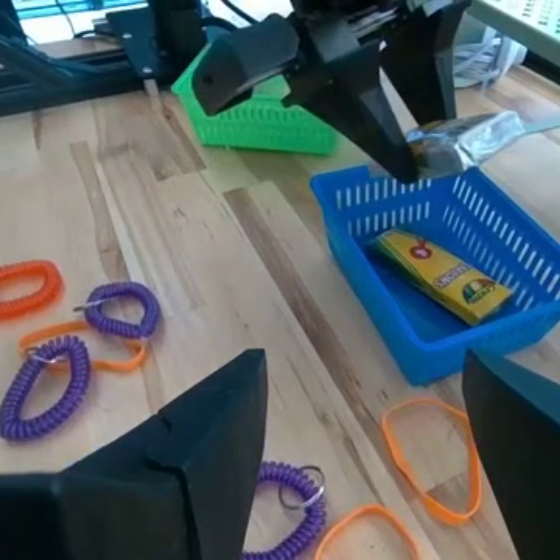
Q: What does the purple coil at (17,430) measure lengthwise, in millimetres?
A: 59mm
